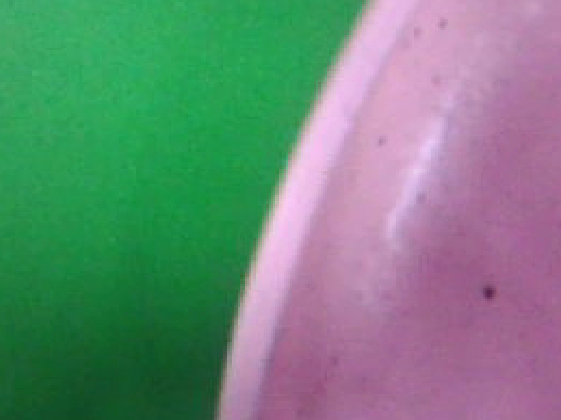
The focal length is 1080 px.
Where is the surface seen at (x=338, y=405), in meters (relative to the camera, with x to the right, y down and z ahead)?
(0.006, 0.021, 0.114)

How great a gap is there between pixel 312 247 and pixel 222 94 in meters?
0.02

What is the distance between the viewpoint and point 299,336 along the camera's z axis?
0.11 m

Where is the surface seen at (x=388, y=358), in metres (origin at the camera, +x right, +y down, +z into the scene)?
(0.011, 0.016, 0.114)

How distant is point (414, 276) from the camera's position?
11.2 centimetres

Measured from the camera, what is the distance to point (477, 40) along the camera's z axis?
10.7 centimetres

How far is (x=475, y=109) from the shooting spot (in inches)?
4.28

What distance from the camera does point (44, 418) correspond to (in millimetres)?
124

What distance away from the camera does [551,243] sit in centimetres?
11.4

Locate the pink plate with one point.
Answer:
(261, 338)

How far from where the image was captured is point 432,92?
0.11m

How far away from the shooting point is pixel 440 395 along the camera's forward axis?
0.12 metres
